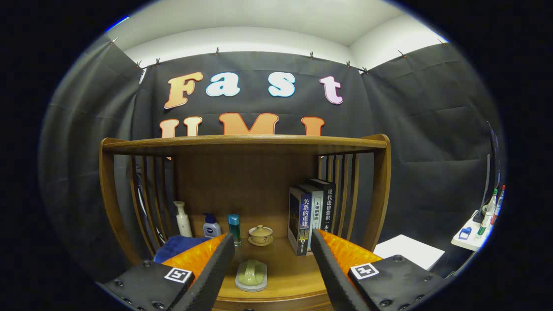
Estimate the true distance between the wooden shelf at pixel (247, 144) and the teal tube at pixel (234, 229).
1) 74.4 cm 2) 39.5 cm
2
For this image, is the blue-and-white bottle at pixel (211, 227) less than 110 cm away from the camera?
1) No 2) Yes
2
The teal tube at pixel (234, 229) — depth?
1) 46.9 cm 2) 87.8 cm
1
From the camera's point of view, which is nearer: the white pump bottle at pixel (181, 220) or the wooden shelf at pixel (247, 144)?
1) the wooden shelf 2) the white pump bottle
1
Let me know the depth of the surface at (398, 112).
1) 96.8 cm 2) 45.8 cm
1
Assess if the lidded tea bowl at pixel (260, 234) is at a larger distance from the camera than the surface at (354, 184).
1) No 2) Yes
2
